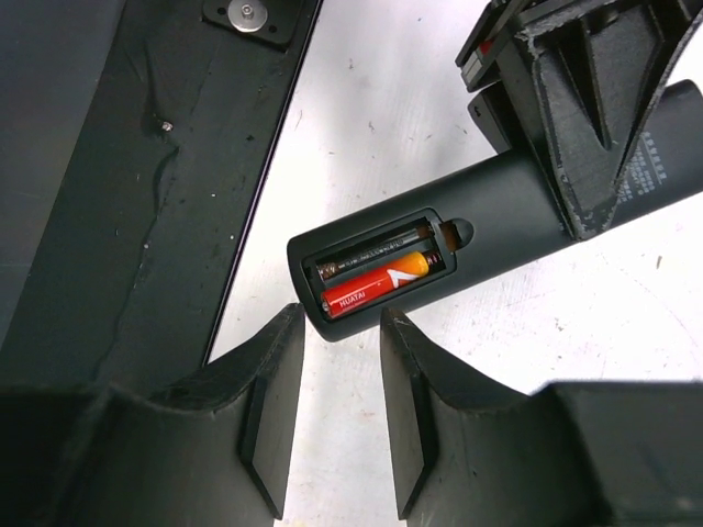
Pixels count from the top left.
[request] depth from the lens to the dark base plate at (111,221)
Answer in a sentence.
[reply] Along the camera's viewing axis, the dark base plate at (111,221) is 308 millimeters out.
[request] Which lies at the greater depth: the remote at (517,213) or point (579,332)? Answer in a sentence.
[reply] Of the two, the remote at (517,213) and point (579,332), the farther is point (579,332).
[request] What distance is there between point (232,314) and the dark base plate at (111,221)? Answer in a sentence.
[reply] The dark base plate at (111,221) lies at a distance from point (232,314) of about 109 millimeters.
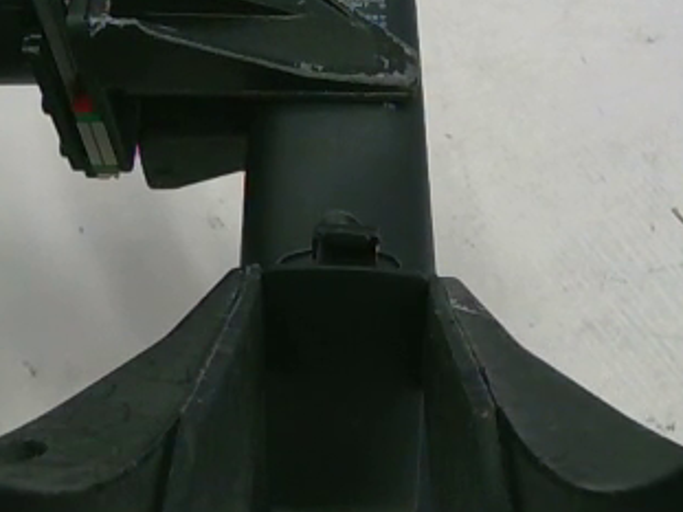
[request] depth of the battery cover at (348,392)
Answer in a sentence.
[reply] Along the camera's viewing axis, the battery cover at (348,392) is 145 millimeters out.
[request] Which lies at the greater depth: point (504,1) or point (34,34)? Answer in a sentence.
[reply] Of the two, point (504,1) and point (34,34), the farther is point (504,1).
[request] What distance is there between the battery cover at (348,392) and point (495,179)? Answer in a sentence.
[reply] Point (495,179) lies at a distance from the battery cover at (348,392) of about 313 millimeters.
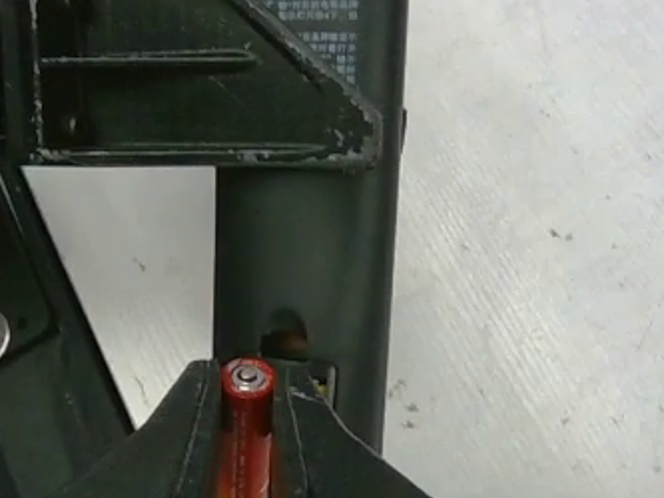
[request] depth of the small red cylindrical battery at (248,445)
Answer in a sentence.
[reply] Along the camera's viewing axis, the small red cylindrical battery at (248,445) is 135 millimeters out.
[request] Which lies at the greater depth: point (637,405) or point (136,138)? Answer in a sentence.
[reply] Of the two, point (637,405) and point (136,138), the farther is point (637,405).
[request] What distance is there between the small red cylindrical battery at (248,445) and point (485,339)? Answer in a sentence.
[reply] Point (485,339) lies at a distance from the small red cylindrical battery at (248,445) of about 234 millimeters.
